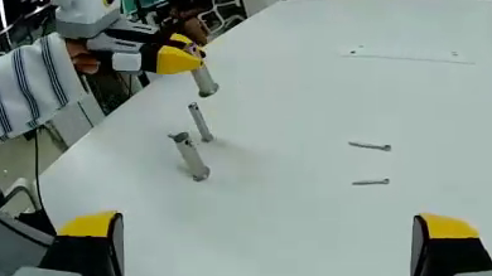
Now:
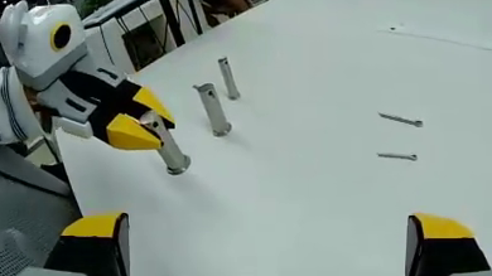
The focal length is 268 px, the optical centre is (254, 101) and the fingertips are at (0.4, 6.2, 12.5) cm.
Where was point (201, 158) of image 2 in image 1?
[182, 204]
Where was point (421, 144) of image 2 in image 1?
[393, 165]
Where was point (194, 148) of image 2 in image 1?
[175, 195]
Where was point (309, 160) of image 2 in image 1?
[289, 196]
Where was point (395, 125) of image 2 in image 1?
[366, 152]
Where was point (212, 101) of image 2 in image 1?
[189, 149]
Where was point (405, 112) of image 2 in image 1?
[374, 138]
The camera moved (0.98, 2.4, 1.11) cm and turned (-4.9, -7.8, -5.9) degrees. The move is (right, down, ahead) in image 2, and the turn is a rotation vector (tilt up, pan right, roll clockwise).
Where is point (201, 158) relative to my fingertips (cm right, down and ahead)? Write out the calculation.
Match in image 1: (182, 204)
Lens distortion: too large to triangulate
Depth ≈ 30.0 cm
Right of the camera ≈ -6.1 cm
Down from the camera ≈ 6.6 cm
Offset = (right, down, depth) - fingertips = (-6.1, 6.6, 30.0) - (0.4, 6.2, 12.5) = (-6.5, 0.4, 17.5) cm
Between the fingers? no
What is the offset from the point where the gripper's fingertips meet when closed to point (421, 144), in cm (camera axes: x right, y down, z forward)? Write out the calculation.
Match in image 1: (393, 165)
Lens distortion: too large to triangulate
Depth ≈ 23.1 cm
Right of the camera ≈ 16.9 cm
Down from the camera ≈ 4.4 cm
Offset = (right, down, depth) - fingertips = (16.9, 4.4, 23.1) - (0.4, 6.2, 12.5) = (16.5, -1.8, 10.6) cm
Between the fingers? no
